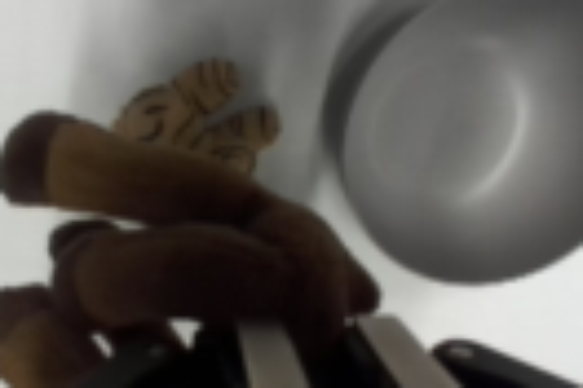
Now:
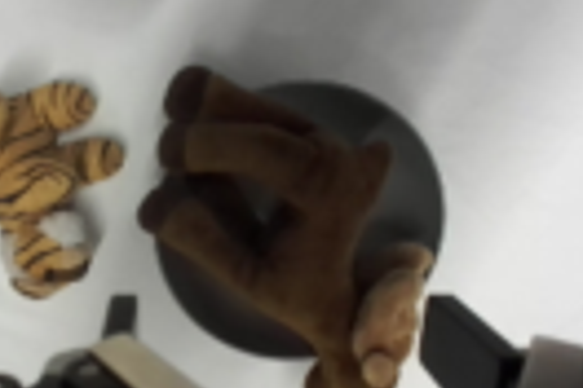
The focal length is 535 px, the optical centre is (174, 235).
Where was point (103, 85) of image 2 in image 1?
[239, 54]
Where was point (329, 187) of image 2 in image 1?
moved
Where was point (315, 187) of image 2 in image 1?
moved
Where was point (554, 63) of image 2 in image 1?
out of view
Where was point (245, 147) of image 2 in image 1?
moved
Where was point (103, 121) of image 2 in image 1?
[246, 90]
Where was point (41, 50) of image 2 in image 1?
[170, 35]
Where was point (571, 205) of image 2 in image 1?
out of view
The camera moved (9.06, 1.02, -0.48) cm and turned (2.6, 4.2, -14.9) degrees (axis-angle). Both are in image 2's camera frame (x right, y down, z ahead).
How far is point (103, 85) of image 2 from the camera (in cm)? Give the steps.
In image 1: (239, 54)
Lens distortion: small
With the camera's turn undone = (239, 54) rotated by (-2.6, -4.2, 14.9) degrees = (239, 99)
Disparity in x = 239 − 103 = 136 px
Pixels from centre = 239 − 174 = 65 px
Depth = (focal length × move right − pixels from centre × move ahead) ÷ disparity = (535 × 9.06 − 65 × (-0.48)) ÷ 136 = (4847.1 − (-31.2)) ÷ 136 = 4878.3 ÷ 136 = 35.9 cm
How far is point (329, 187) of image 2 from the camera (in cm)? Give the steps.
In image 1: it moved, so can't triangulate
Estimated depth ≈ 22.9 cm
